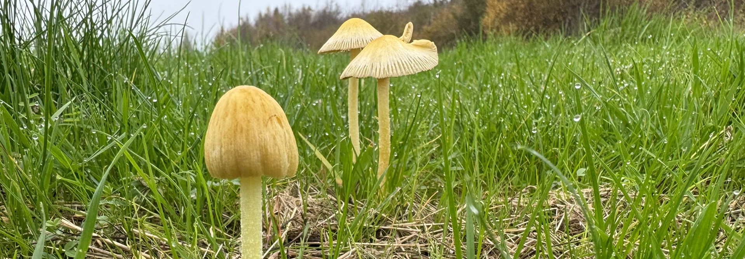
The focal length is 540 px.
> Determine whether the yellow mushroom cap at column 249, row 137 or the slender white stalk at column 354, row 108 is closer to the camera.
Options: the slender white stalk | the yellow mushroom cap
the yellow mushroom cap
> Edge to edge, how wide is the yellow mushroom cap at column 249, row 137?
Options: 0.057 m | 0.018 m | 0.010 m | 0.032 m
0.032 m
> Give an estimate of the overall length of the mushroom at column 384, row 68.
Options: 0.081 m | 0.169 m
0.081 m
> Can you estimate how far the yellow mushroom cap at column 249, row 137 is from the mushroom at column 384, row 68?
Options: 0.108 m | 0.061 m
0.108 m
